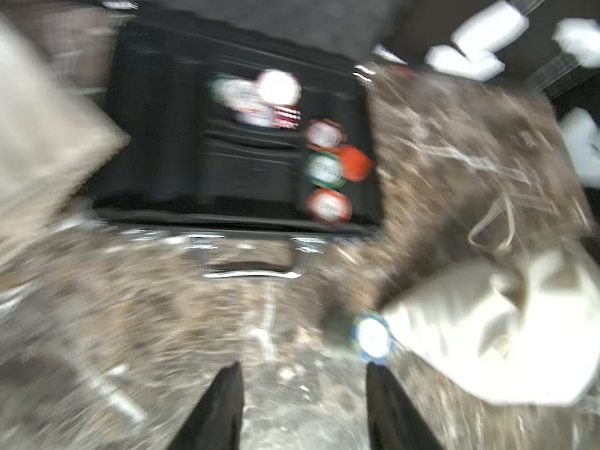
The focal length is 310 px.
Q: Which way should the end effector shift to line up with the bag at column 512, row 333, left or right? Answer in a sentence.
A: Relative to the gripper, the bag at column 512, row 333 is on the right.
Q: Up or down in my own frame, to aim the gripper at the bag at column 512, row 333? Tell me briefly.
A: Shift down.
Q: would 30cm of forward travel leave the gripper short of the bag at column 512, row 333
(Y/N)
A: N.
